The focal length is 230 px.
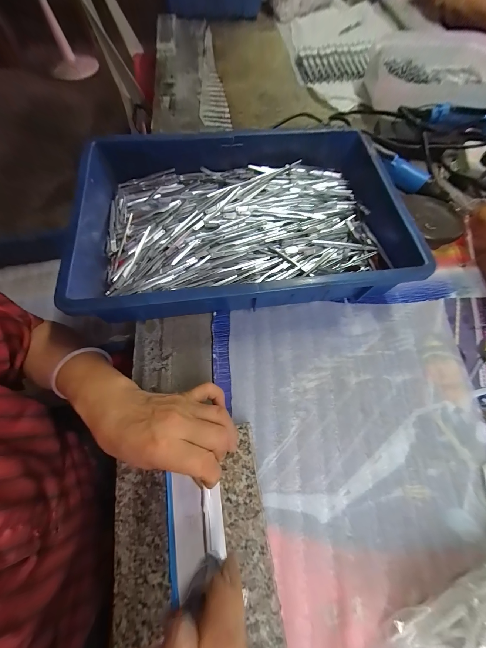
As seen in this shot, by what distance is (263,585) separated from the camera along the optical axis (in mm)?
196

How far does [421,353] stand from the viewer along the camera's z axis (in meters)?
0.308

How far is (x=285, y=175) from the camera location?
386 millimetres

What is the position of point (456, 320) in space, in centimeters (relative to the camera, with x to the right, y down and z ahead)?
(30.8, -0.6, 33.0)

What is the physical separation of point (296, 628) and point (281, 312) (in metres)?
0.313

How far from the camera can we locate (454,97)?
1.541 ft

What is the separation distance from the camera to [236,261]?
32.3 centimetres

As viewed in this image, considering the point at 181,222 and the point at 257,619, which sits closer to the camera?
the point at 257,619

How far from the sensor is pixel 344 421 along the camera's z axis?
274 millimetres

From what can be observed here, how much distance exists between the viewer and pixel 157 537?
20.5 cm

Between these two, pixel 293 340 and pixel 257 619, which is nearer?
pixel 257 619

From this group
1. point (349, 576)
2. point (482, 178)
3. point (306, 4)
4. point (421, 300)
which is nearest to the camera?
point (349, 576)

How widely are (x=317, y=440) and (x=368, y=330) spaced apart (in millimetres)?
163

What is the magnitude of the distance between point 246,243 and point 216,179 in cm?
14.9

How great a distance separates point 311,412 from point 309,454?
1.76 inches

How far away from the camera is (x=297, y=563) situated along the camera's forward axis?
8.76 inches

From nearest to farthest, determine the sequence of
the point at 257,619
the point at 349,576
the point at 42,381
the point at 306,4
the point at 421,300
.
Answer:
the point at 257,619, the point at 349,576, the point at 42,381, the point at 421,300, the point at 306,4

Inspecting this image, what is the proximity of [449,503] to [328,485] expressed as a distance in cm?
13.0

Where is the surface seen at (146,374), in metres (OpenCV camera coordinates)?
(-0.123, 0.065, 0.292)

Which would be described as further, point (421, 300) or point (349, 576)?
point (421, 300)

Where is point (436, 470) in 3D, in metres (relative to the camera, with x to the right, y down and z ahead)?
(0.217, 0.164, 0.257)

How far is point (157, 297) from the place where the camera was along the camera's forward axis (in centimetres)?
24.6

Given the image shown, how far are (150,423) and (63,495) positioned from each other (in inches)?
8.06
